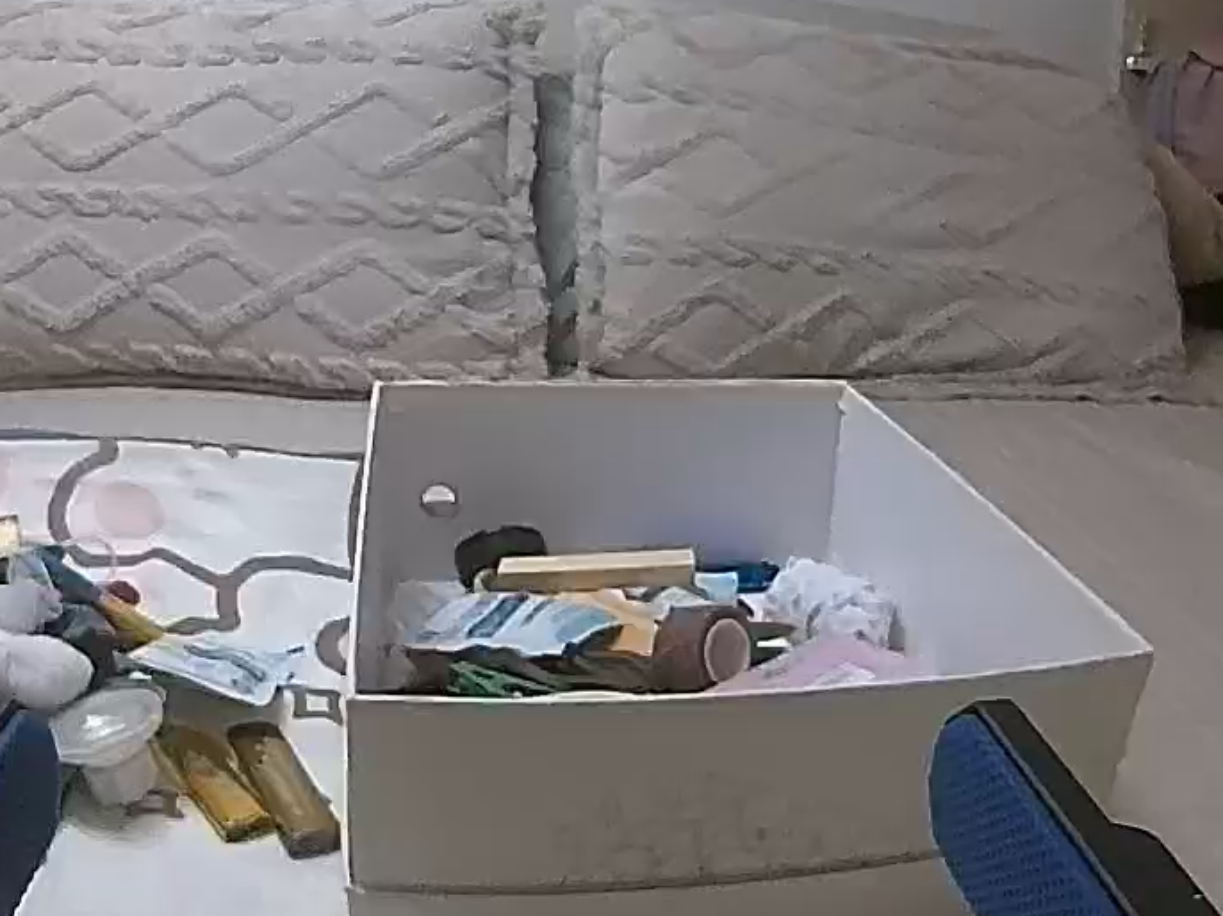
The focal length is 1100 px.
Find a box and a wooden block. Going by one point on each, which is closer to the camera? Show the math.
Box: pixel (594, 843), depth ≈ 30.5 cm
Wooden block: pixel (574, 571), depth ≈ 53.3 cm
Comparison: 30.5 < 53.3
Closer to the camera: box
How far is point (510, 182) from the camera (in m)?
1.007
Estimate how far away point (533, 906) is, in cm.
30.9
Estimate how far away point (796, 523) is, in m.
0.611
